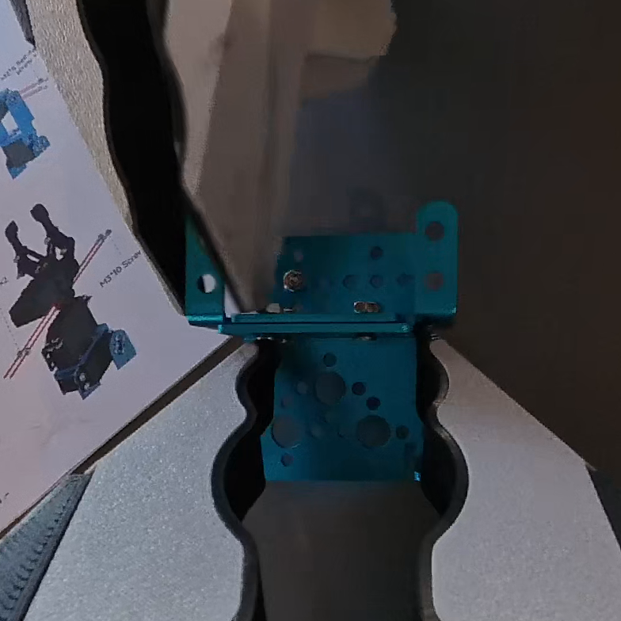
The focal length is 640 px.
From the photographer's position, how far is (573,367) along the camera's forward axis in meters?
0.145

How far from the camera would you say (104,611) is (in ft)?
0.232

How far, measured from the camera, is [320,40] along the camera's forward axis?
0.449 feet

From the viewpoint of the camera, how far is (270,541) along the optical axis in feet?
0.518

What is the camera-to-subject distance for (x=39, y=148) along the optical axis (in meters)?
0.245

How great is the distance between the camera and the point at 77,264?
218mm

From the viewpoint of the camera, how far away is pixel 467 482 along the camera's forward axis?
8.8 centimetres

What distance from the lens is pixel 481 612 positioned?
68 millimetres

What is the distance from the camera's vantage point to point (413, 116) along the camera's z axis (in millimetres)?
188
